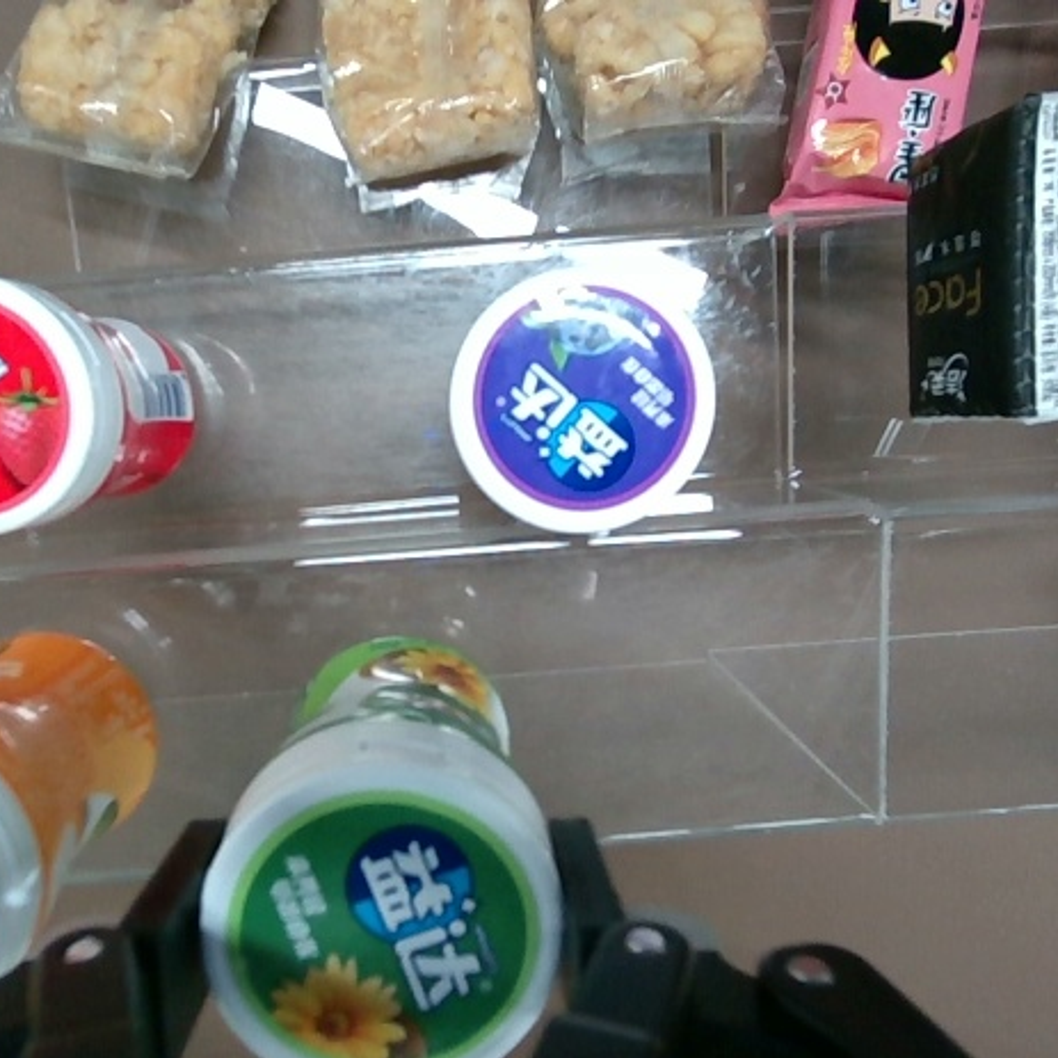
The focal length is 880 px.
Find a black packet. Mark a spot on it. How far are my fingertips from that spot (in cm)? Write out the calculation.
Where the fingertips would meet: at (395, 852), depth ≈ 15.5 cm
Black packet: at (1013, 199), depth ≈ 20.3 cm
Forward = object depth - fingertip depth = 20.3 - 15.5 = 4.8 cm
Right of the fingertips ≈ 14.1 cm
Down from the fingertips ≈ -13.5 cm
Straight-line distance = √(forward² + right² + down²) = √(4.8² + 14.1² + (-13.5)²) = 20.1 cm
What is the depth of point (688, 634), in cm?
20.9
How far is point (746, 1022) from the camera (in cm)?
9.7
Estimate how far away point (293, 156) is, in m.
0.334
